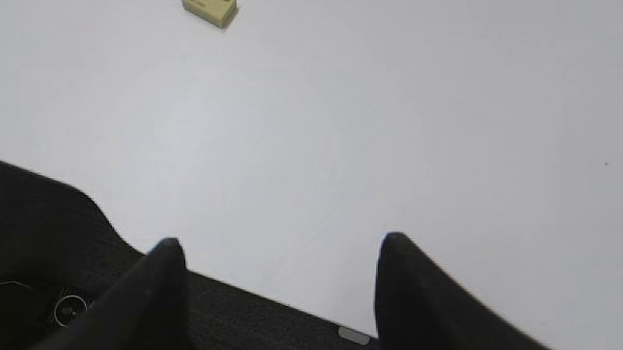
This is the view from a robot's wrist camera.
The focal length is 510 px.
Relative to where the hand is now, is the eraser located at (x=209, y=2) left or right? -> left
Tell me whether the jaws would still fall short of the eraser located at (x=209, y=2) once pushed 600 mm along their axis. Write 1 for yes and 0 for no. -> 0
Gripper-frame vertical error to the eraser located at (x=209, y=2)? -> 29 mm up
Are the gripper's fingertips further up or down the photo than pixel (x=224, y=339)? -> up
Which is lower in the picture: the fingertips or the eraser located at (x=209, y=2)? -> the fingertips
